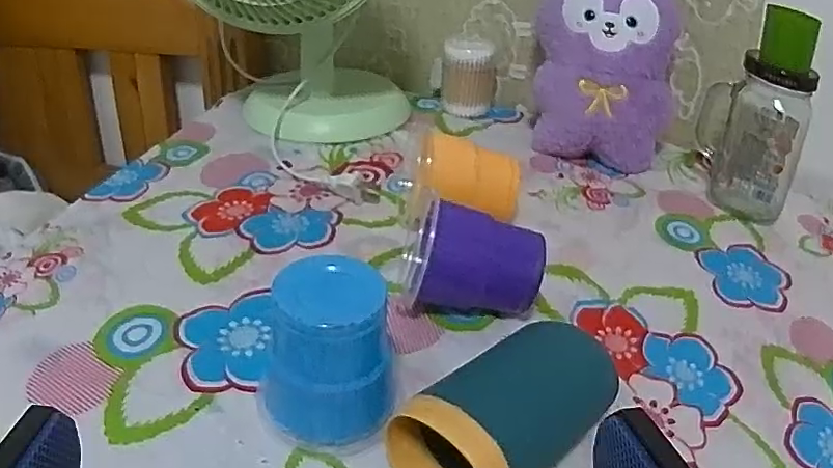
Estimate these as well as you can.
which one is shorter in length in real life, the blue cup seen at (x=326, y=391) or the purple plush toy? the blue cup
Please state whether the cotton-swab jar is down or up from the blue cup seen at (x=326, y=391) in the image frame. up
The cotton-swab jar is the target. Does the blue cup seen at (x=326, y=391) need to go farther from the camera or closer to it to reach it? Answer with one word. farther
